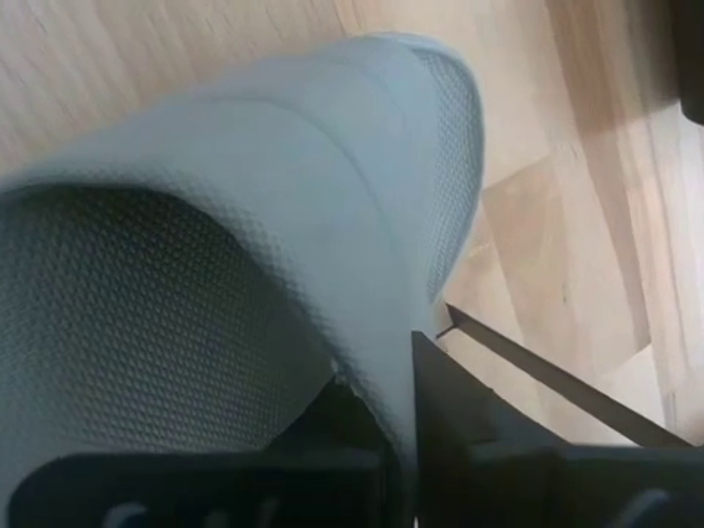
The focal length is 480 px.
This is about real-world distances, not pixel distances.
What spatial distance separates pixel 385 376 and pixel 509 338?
0.701 feet

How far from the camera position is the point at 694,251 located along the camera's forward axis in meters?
0.316

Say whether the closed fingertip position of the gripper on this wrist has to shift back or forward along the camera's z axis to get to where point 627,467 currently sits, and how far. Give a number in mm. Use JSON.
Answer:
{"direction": "back", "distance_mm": 73}

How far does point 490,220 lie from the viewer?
0.824ft

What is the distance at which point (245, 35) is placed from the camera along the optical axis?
18.8 cm

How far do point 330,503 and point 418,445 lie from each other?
0.151 feet

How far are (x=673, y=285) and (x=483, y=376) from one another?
15.4 centimetres

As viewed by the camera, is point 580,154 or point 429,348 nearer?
point 429,348

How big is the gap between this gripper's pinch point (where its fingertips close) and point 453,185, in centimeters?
7.3

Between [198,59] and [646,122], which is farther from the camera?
[646,122]

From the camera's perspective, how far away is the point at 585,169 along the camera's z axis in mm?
267

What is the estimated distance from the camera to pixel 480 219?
249 mm

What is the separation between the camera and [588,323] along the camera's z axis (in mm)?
296

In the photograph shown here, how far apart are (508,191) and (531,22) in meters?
0.082

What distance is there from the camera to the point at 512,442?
6.0 centimetres

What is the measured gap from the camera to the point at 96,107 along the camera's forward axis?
0.572 feet

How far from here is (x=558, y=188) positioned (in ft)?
0.863

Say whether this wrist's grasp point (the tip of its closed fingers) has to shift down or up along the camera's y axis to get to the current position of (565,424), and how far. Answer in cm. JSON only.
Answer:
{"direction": "down", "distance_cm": 8.5}

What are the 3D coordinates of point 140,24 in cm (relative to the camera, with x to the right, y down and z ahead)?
(-7.8, -8.8, 17.3)

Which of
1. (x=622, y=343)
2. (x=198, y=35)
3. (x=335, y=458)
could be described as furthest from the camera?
(x=622, y=343)

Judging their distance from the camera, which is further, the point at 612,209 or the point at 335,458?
the point at 612,209

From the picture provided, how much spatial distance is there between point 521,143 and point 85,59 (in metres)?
0.200

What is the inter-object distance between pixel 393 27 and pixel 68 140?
0.461 feet

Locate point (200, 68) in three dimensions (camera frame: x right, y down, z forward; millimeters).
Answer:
(-59, -76, 184)

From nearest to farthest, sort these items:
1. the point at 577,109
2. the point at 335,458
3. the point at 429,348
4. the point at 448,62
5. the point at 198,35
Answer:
the point at 335,458, the point at 429,348, the point at 448,62, the point at 198,35, the point at 577,109

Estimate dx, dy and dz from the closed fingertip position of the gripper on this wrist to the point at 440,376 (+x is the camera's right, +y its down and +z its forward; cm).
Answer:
(0.6, 0.0, -2.8)

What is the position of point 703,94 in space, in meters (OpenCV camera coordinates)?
(0.177, -0.085, 0.240)
